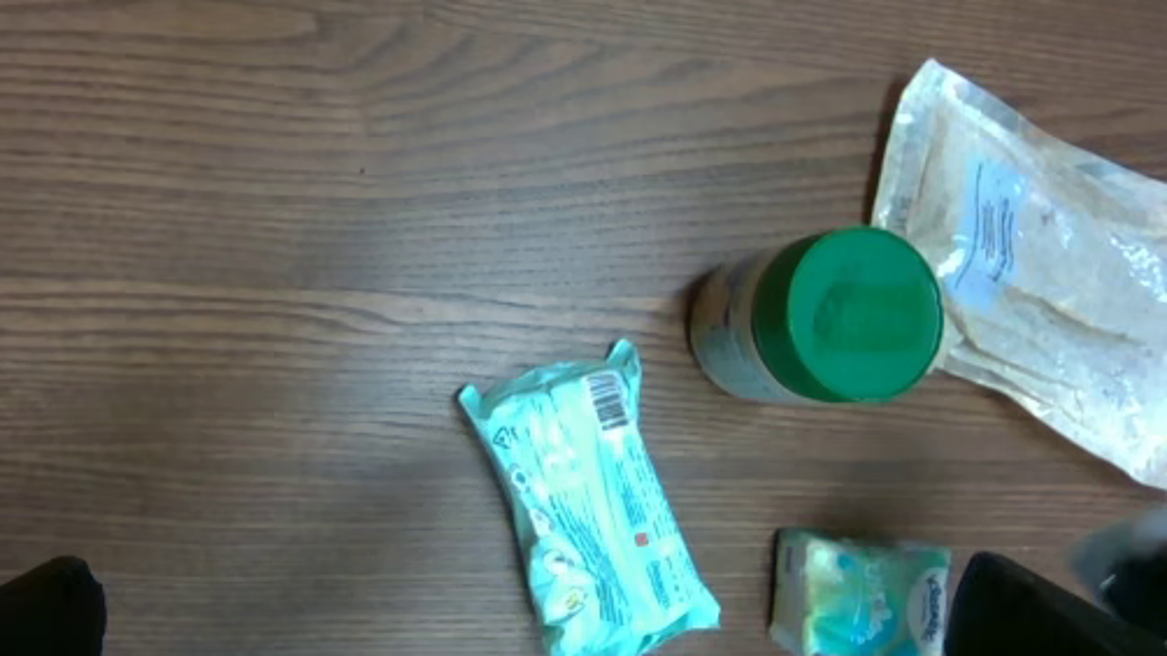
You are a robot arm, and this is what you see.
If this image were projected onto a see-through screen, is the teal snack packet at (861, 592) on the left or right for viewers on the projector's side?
Right.
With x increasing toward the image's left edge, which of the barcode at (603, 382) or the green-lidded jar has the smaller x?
The green-lidded jar.
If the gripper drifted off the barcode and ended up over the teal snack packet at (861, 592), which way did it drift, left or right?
Right.
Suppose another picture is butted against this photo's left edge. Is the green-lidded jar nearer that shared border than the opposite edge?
No.
